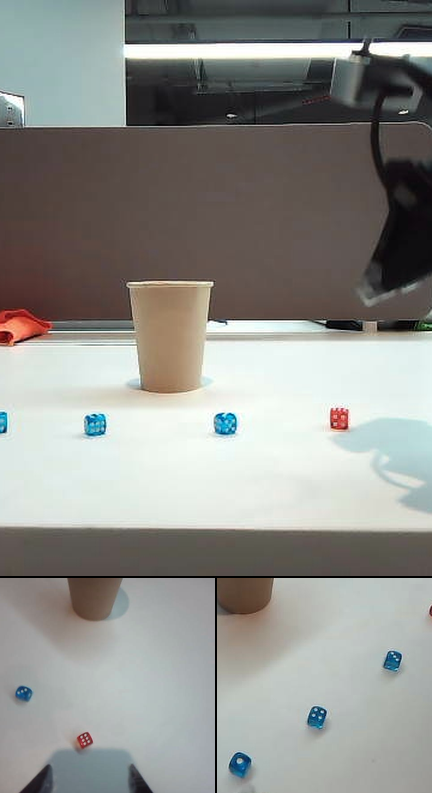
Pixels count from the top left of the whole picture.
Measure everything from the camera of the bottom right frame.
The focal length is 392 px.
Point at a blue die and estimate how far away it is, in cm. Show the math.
Location: (238, 764)
Edge pixels: (230, 760), (249, 768)
Size in pixels = sqrt((249 - 230)**2 + (768 - 760)**2) = 21 px
Real size ~ 1.4 cm
Depth = focal length * real size / size in pixels = 392 * 1.4 / 21 = 26.1 cm
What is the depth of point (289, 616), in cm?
34.9
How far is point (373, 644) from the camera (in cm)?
33.5
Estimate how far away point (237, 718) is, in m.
0.287
